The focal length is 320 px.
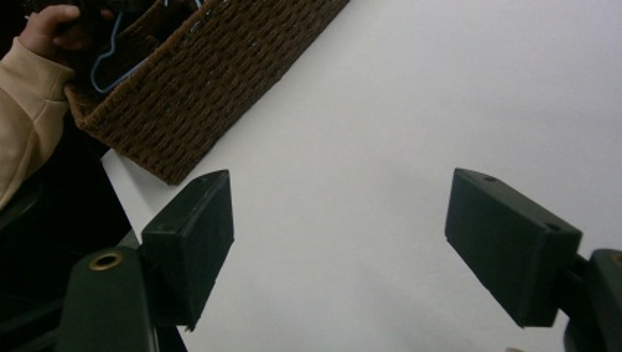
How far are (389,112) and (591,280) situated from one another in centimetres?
23.8

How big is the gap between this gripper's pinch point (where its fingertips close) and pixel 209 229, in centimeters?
4.7

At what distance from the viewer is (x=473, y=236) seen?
0.091 m

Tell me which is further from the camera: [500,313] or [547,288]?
[500,313]

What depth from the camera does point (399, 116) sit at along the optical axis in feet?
0.907

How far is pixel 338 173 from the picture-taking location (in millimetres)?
277

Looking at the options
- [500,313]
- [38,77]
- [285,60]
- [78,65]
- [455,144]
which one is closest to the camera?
[500,313]

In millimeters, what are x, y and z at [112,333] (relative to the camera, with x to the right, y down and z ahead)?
(-30, 24, 49)

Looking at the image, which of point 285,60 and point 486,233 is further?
point 285,60

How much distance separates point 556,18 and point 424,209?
0.626 feet

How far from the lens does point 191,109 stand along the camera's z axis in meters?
0.363

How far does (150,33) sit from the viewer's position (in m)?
0.522

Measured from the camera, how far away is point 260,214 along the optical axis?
11.66 inches

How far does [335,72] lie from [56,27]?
37.2 centimetres

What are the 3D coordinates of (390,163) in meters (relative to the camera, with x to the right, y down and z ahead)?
(0.064, -0.010, 0.255)

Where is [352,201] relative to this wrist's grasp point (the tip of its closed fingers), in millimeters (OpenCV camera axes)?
(25, 14, 142)

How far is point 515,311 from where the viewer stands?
0.245 ft

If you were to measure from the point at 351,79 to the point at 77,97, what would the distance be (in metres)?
0.350

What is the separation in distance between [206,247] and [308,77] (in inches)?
12.89

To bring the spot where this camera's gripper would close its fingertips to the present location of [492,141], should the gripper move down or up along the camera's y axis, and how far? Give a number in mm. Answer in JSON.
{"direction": "up", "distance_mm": 31}

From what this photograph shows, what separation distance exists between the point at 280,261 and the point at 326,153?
10.6cm

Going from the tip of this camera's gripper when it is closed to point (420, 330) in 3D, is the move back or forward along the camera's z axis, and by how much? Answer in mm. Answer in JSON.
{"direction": "forward", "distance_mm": 70}

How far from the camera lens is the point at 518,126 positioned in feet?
0.719

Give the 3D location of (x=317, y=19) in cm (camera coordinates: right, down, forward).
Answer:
(0.9, -19.9, 40.5)

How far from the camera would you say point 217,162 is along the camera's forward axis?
376 mm

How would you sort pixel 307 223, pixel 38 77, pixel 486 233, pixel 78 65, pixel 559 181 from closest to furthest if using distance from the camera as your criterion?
pixel 486 233 → pixel 559 181 → pixel 307 223 → pixel 38 77 → pixel 78 65

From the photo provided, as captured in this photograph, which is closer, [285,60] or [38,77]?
[285,60]
